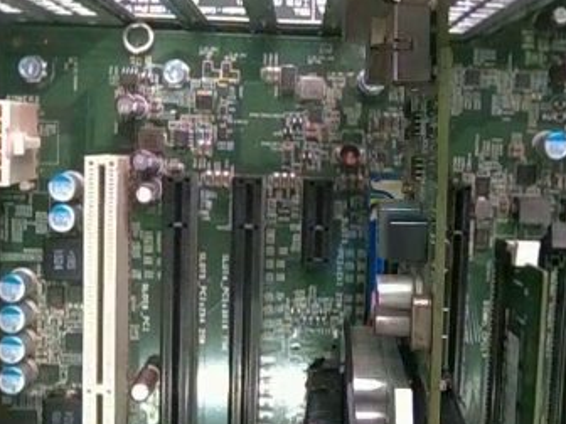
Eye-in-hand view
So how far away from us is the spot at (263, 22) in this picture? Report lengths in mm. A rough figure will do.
188 millimeters
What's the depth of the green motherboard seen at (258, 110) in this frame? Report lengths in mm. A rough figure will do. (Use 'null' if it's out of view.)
200 millimeters
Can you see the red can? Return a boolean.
False
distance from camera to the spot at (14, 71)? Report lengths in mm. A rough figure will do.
200 millimeters
